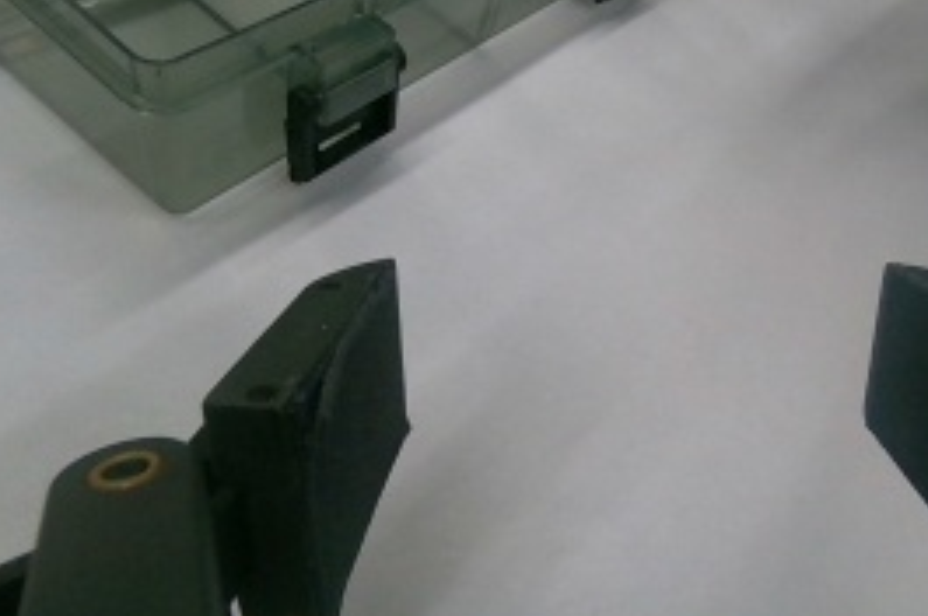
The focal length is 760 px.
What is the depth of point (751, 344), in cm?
18.2
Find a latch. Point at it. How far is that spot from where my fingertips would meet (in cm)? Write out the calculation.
Where the fingertips would meet: pixel (628, 318), depth: about 11.2 cm
Latch: pixel (341, 103), depth: about 15.1 cm
Forward = object depth - fingertip depth = 15.1 - 11.2 = 3.9 cm
Right of the fingertips: about -5.3 cm
Down from the fingertips: about -4.2 cm
Straight-line distance = sqrt(forward^2 + right^2 + down^2) = sqrt(3.9^2 + (-5.3)^2 + (-4.2)^2) = 7.8 cm
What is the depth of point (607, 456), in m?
0.15
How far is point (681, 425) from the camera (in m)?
0.16
